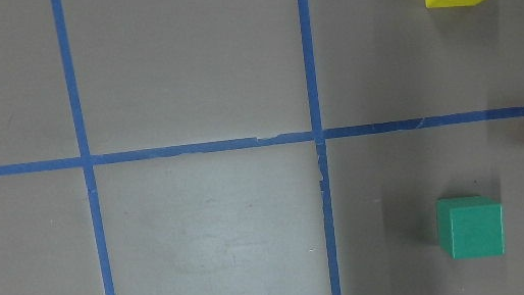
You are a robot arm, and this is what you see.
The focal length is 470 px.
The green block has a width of 59 mm.
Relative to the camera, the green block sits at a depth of 440 mm.
